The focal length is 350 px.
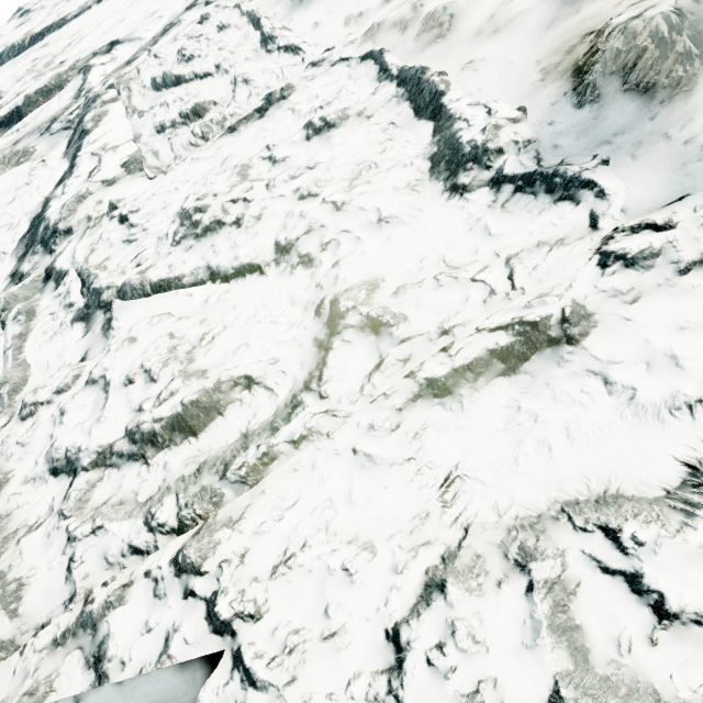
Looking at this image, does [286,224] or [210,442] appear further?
[286,224]

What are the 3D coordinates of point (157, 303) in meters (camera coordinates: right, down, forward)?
(-2.81, -0.69, 5.09)

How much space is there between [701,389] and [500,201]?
2.50 meters

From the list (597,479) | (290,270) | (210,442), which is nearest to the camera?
(597,479)

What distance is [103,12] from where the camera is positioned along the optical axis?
52.1 feet

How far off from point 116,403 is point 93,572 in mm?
1807

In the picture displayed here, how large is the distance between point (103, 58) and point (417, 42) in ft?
41.4

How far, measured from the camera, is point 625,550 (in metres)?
2.22

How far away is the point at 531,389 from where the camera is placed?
2939 mm

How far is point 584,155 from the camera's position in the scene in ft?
12.0

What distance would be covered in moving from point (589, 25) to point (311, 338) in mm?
4814

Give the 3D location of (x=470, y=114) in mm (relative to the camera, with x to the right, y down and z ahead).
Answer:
(1481, -2941, 4367)

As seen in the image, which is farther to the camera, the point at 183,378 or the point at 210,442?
the point at 183,378

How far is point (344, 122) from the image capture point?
17.6 feet

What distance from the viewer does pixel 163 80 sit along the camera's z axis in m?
8.84

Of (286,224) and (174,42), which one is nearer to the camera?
(286,224)

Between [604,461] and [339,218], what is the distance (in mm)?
3736

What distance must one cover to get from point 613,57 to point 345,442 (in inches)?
182

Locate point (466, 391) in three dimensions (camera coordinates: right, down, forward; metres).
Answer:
(1.01, 0.35, 3.09)

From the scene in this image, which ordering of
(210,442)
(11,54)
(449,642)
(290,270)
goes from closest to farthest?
1. (449,642)
2. (210,442)
3. (290,270)
4. (11,54)

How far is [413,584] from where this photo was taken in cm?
254

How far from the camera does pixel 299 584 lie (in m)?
2.76

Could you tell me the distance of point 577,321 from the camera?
292 centimetres
